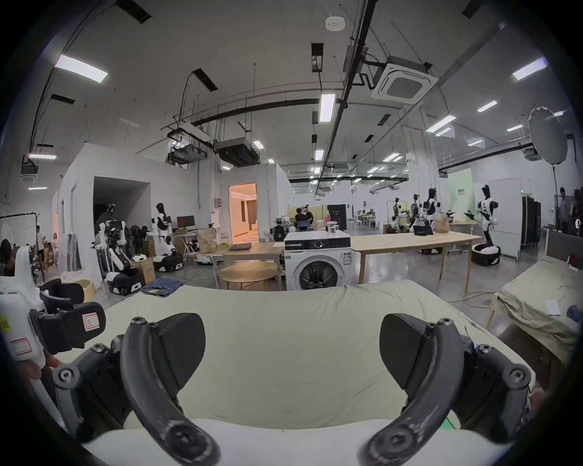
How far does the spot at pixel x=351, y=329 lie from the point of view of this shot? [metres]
0.624
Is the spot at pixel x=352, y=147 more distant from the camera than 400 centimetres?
Yes.
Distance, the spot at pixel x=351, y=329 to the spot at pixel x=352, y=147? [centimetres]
944.3
